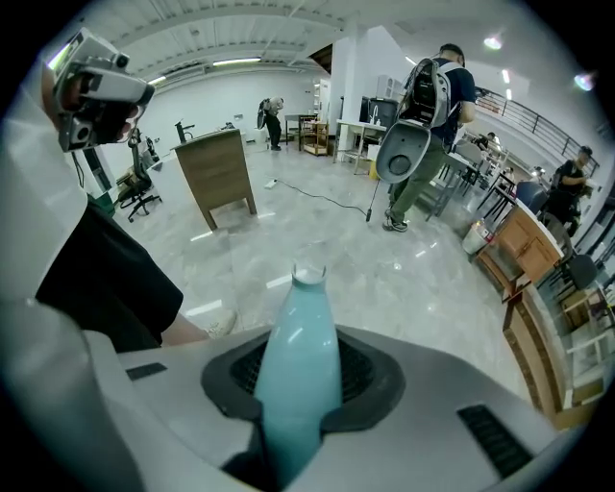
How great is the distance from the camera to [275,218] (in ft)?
4.24

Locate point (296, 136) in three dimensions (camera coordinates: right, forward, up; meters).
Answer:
(-0.315, 3.718, 3.482)

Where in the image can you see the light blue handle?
[300, 351]

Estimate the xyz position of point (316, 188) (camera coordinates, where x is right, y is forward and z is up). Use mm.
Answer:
(119, 1697, 777)

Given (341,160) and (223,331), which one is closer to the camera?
(223,331)

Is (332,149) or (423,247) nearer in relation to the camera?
(423,247)

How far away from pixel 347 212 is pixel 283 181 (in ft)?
3.36

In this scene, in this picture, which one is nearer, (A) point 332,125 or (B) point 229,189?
(B) point 229,189

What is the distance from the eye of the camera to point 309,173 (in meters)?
2.03

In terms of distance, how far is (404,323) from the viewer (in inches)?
27.86

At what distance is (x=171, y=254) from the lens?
99.9 centimetres

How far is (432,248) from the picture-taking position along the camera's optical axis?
110.1cm

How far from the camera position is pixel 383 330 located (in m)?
0.69

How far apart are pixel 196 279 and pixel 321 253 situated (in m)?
0.91

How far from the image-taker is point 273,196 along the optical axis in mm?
1560

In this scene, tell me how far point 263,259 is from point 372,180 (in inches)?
79.44

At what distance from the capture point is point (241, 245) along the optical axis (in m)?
1.08

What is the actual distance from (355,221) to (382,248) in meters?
0.37
